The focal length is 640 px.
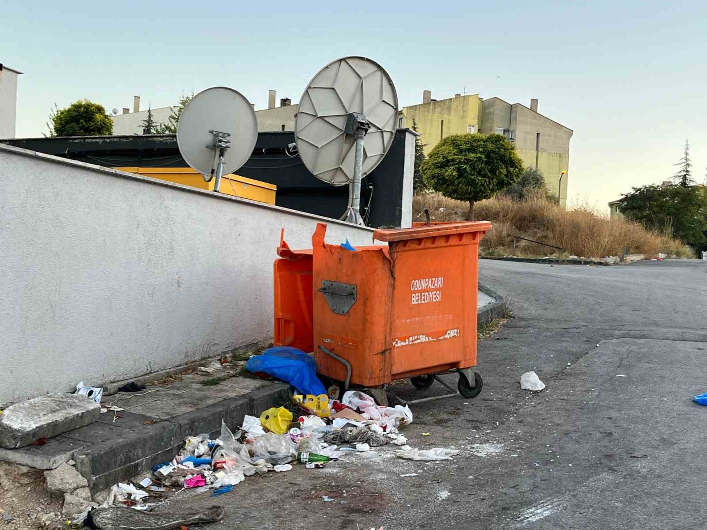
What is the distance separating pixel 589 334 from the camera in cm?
826

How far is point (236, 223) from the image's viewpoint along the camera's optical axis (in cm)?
634

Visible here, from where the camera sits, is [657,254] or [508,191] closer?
[657,254]

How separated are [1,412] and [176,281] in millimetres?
1979

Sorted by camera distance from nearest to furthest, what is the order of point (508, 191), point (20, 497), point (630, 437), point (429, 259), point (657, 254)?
point (20, 497) < point (630, 437) < point (429, 259) < point (657, 254) < point (508, 191)

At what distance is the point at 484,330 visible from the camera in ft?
28.7

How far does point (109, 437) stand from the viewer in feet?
11.9

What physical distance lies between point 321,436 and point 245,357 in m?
2.06

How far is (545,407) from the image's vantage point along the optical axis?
209 inches

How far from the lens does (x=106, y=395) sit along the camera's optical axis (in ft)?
15.3

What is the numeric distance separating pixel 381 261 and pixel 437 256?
571 millimetres

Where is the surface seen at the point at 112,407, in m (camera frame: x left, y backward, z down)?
(1.60, -4.25, 0.95)

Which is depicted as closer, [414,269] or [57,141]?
[414,269]

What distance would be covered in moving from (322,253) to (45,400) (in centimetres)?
238

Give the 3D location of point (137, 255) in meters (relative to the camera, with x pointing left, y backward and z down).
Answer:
(1.72, -5.09, -0.07)

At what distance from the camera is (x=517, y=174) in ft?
96.1

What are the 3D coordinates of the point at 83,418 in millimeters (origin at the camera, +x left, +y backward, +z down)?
(1597, -3793, 912)

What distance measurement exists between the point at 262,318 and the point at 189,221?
156 centimetres

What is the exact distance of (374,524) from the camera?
3.08 m

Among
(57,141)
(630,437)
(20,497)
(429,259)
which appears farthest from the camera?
(57,141)

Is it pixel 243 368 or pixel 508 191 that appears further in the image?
pixel 508 191

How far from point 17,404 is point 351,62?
6.61 metres

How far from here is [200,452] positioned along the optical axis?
3.96 metres
